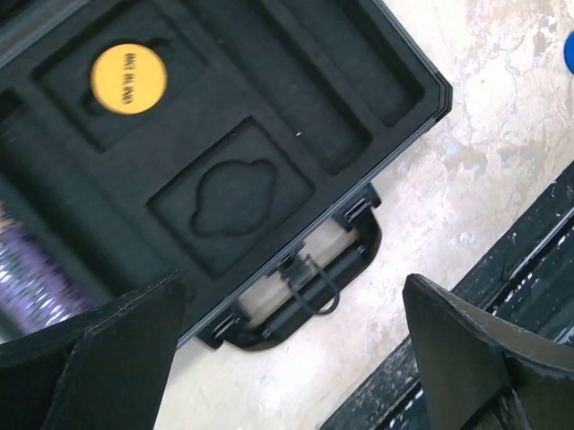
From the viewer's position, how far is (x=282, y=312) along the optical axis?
0.292 metres

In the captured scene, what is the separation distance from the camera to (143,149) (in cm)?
25.6

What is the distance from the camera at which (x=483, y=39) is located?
32.3cm

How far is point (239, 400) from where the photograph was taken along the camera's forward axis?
12.35 inches

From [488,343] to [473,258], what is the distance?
0.901 feet

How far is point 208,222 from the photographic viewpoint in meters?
0.277

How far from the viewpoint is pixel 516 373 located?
0.065 meters

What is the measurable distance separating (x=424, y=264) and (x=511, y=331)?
24.4 cm

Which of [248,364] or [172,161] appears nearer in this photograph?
[172,161]

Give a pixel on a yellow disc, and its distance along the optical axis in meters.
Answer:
(128, 79), 0.273 meters

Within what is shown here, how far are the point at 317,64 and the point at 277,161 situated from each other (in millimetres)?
72

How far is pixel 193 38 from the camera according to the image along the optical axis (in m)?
0.258

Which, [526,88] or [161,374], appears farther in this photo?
[526,88]

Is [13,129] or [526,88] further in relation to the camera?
[526,88]

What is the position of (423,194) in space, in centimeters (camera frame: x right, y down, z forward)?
(11.6, -1.7, 32.1)

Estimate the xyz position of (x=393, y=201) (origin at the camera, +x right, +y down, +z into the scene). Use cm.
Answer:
(8.9, -1.2, 32.0)

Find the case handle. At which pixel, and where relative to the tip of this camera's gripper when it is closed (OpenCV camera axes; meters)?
(315, 296), offset (0.018, 0.036, 0.145)

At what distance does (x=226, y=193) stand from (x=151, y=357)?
0.562ft

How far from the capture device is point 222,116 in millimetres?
258
